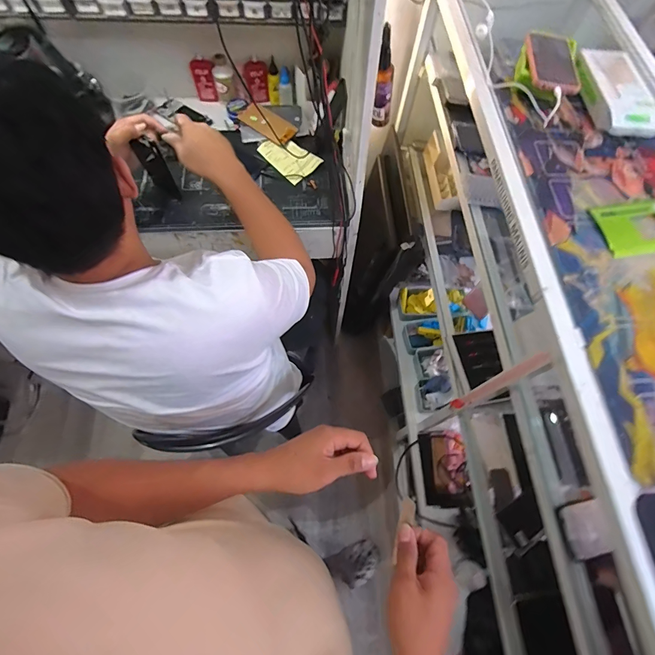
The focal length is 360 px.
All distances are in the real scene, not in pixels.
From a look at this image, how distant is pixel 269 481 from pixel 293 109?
96.5 centimetres

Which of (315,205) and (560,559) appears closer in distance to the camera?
(560,559)

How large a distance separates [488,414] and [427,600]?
0.584 metres

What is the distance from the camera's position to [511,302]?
38.90 inches

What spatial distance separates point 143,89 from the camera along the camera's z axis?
943mm

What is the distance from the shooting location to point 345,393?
1.442 m

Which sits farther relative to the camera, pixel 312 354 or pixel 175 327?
pixel 312 354

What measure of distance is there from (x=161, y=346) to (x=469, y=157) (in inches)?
30.52

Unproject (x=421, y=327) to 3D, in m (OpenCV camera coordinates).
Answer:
(0.322, 0.000, 1.209)

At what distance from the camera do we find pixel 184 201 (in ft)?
2.816

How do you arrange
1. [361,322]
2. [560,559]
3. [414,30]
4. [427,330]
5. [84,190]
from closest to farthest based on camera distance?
1. [84,190]
2. [560,559]
3. [414,30]
4. [427,330]
5. [361,322]

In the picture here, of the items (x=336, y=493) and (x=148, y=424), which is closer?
(x=148, y=424)

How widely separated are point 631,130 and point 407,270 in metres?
0.597

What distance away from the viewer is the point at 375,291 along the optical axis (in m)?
1.179

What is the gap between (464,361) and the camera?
89.4 cm

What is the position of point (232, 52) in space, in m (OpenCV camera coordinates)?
(-0.236, -0.682, 0.905)

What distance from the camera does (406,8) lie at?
844mm

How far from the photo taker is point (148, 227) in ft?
2.703

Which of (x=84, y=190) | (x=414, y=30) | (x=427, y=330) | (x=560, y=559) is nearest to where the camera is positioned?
(x=84, y=190)

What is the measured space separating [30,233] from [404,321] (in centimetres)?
102.5

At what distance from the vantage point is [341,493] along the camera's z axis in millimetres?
1304

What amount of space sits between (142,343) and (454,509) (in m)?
0.958

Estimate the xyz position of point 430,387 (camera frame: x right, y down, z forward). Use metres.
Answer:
(0.322, 0.189, 1.108)
